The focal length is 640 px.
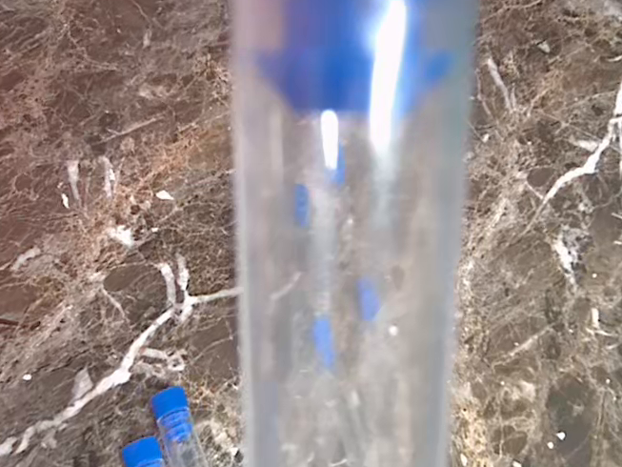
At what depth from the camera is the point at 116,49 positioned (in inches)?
15.42

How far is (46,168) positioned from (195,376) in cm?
13.4

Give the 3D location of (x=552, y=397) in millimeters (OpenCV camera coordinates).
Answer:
(126, 81, 325)

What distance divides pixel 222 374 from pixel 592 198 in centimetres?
24.7

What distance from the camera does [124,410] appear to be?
290mm

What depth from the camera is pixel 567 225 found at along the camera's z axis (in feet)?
1.25

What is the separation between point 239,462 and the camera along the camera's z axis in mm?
286

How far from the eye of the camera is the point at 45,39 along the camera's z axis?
1.268ft

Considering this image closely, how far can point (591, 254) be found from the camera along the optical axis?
1.220 feet

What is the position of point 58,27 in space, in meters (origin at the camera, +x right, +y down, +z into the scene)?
(-0.148, -0.111, 0.392)

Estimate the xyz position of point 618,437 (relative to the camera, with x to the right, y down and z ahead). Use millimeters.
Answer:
(159, 100, 319)

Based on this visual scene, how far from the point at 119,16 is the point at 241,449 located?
10.12 inches

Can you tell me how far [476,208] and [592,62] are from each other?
0.510 ft

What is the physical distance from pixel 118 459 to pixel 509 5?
0.38m

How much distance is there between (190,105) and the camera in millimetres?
381

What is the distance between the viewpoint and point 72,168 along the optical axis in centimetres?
34.8

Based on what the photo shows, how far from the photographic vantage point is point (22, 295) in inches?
12.18
